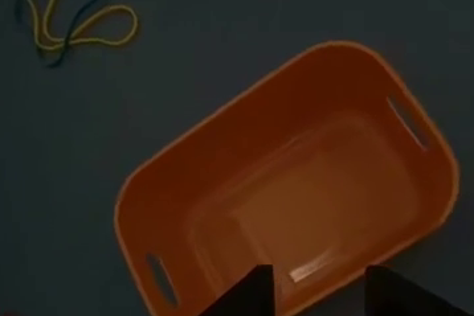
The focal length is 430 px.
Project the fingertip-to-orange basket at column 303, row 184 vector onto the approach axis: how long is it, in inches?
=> 6 inches
